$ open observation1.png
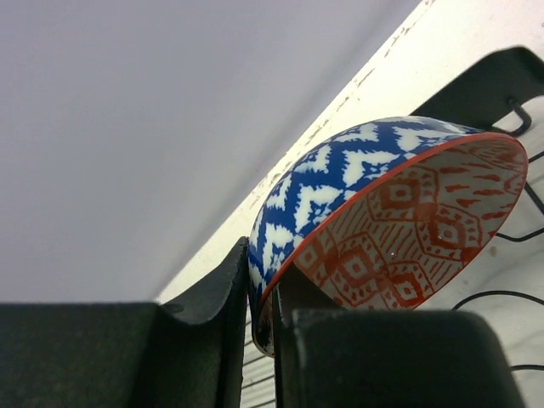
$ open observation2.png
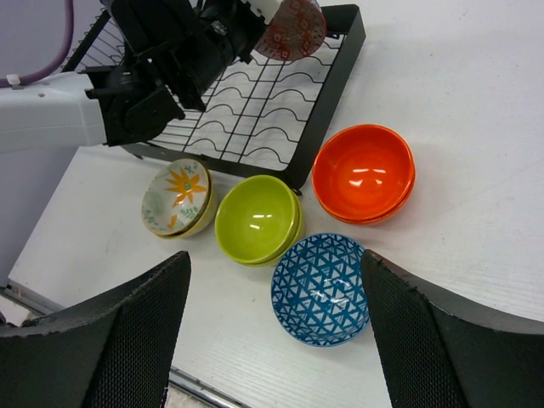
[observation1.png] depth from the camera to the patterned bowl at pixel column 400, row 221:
162 mm.
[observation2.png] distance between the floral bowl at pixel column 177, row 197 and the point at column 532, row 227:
464 mm.
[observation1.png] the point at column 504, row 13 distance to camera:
220 mm.
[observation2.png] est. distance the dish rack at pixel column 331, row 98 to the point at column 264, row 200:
169 mm.
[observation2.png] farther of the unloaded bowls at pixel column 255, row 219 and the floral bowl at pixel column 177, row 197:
The floral bowl.
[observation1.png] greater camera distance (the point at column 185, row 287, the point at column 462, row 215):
The point at column 185, row 287.
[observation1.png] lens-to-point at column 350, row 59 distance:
325 mm.
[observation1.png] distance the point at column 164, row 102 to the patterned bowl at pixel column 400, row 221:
248 mm.
